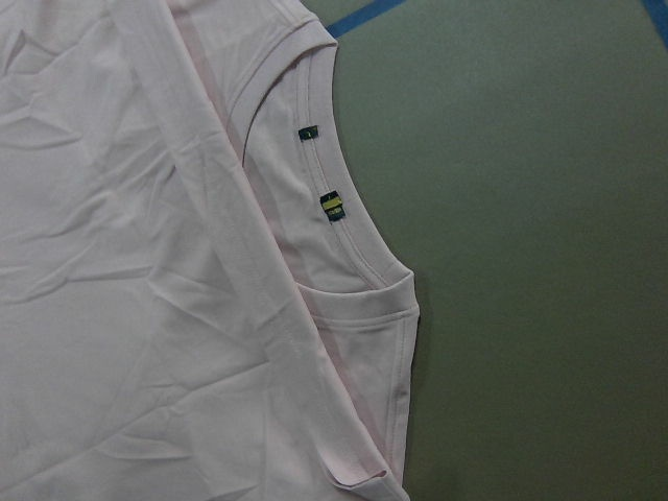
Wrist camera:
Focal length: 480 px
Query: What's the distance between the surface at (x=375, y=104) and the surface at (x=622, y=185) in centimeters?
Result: It's about 14.6 centimetres.
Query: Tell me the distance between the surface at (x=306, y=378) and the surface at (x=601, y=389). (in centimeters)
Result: About 16.5 centimetres, straight-line.
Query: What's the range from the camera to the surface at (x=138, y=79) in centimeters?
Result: That's 34.4 centimetres.
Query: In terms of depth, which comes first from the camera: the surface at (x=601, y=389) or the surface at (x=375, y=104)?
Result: That's the surface at (x=601, y=389).
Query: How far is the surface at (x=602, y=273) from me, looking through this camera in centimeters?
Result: 25.9 centimetres, roughly.
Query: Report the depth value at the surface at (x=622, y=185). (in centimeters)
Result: Its depth is about 25.9 centimetres.
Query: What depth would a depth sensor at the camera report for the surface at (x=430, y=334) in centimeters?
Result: The camera is 28.2 centimetres from the surface at (x=430, y=334).
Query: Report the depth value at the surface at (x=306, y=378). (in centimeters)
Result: The surface at (x=306, y=378) sits about 29.9 centimetres away.
